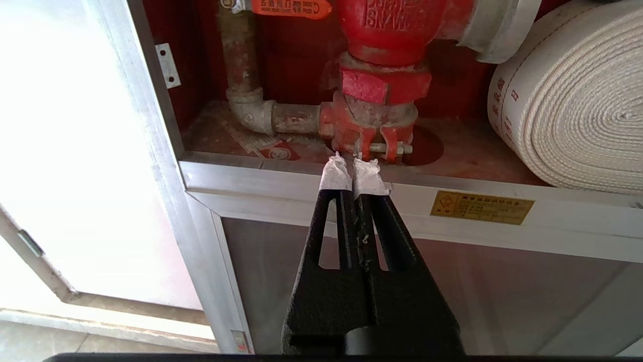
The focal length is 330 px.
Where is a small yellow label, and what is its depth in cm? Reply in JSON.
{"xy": [481, 207], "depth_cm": 32.5}
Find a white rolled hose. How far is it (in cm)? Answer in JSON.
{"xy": [577, 101], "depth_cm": 28.5}
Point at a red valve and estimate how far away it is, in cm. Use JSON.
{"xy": [387, 30], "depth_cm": 27.3}
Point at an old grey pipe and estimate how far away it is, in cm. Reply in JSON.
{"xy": [241, 66], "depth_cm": 34.5}
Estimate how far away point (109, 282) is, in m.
0.985
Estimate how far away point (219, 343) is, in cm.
62.5
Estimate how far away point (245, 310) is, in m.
0.530
